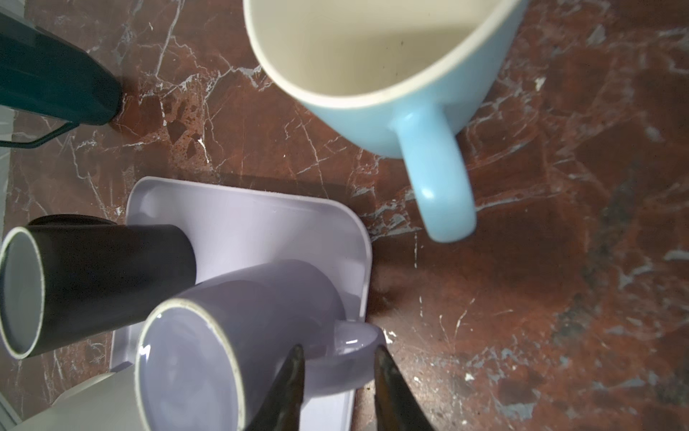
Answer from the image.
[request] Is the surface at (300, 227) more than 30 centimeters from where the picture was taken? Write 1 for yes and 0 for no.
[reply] 0
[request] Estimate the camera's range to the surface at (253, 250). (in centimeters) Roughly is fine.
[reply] Depth: 20 centimeters.
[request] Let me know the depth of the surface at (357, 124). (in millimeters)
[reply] I'd say 73 millimeters.
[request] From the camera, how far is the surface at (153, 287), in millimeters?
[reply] Roughly 195 millimeters from the viewpoint.
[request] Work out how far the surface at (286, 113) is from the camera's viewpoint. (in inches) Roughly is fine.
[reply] Approximately 8 inches.
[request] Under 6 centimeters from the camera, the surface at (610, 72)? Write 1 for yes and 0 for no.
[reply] 0
